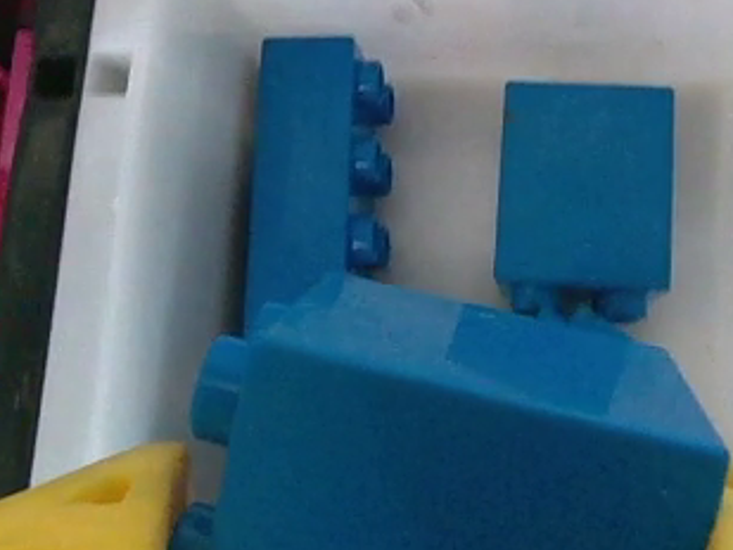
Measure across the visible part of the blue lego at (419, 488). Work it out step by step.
Real span ≈ 3.8 cm
Edge pixels: (224, 488), (722, 488)
Span in pixels = 722 - 224 = 498 px
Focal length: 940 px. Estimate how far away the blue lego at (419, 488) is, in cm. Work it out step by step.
Depth = focal length * real span / span in pixels = 940 * 3.8 / 498 = 7.2 cm
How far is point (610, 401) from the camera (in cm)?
7.4
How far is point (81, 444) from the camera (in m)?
0.131
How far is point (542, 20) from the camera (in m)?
0.169
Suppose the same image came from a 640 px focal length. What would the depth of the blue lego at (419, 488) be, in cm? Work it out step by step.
Depth = focal length * real span / span in pixels = 640 * 3.8 / 498 = 4.9 cm
